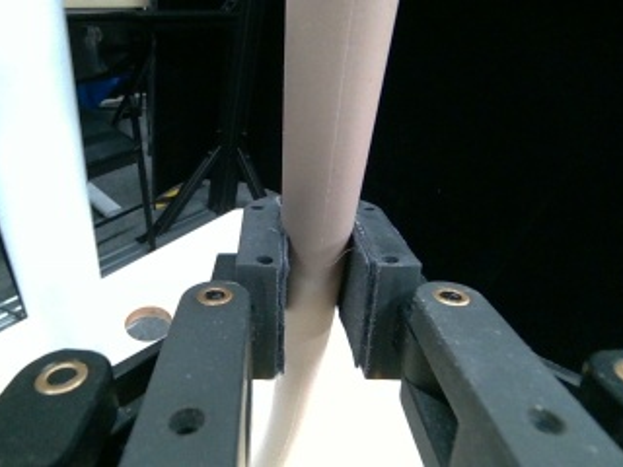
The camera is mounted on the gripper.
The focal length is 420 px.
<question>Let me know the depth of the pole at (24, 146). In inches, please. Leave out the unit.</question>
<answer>3.1</answer>
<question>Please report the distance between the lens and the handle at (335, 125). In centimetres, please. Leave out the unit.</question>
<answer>7.4</answer>
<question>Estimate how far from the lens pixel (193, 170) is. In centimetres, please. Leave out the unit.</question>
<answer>150.5</answer>
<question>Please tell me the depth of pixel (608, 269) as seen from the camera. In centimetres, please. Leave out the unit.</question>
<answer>103.4</answer>
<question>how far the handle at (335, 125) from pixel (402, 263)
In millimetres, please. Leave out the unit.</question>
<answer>29</answer>
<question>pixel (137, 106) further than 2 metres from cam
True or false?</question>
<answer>false</answer>
